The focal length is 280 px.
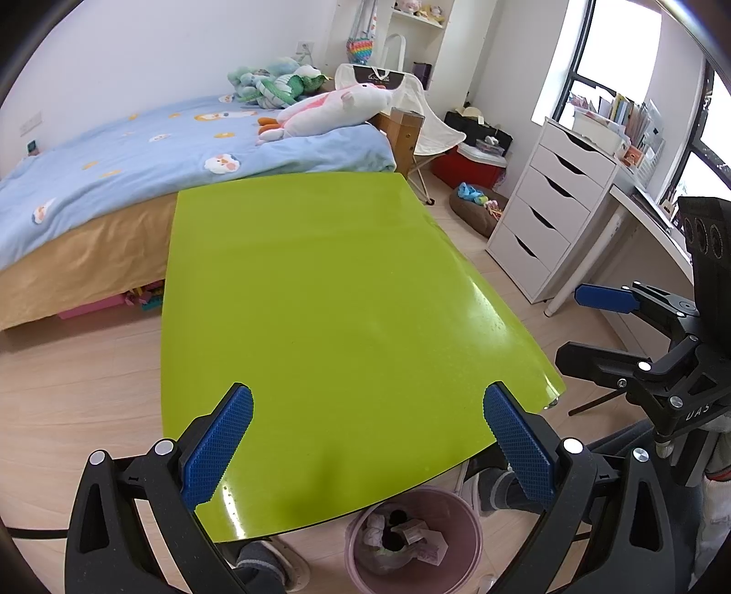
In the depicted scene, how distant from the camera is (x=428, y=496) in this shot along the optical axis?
0.383 meters

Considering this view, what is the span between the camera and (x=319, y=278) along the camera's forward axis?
0.351m

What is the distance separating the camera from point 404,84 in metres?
1.181

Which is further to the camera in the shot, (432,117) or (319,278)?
(432,117)

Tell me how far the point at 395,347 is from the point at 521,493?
0.368 meters

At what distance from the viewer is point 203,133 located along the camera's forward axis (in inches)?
26.21

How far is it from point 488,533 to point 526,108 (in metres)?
2.070

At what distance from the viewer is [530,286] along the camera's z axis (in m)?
1.027

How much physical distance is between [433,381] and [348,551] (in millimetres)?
268

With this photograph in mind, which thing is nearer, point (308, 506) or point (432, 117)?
point (308, 506)

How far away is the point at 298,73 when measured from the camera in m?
0.917

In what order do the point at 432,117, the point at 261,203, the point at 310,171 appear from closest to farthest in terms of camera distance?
the point at 261,203 < the point at 310,171 < the point at 432,117

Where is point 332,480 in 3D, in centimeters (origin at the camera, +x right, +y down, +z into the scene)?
(-3.0, 14.1, 20.0)

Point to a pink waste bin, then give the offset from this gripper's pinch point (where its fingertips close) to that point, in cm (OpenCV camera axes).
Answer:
(414, 544), offset (9.2, 43.9, 28.5)

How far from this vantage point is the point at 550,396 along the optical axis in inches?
11.48

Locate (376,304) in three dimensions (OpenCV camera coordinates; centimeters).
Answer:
(0.9, -0.6, 34.0)

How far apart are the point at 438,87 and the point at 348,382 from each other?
73.35 inches

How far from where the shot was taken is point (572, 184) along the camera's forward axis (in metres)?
0.728

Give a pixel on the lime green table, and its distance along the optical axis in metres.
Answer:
(320, 293), 0.336 metres

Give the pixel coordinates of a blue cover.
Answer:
[137,156]
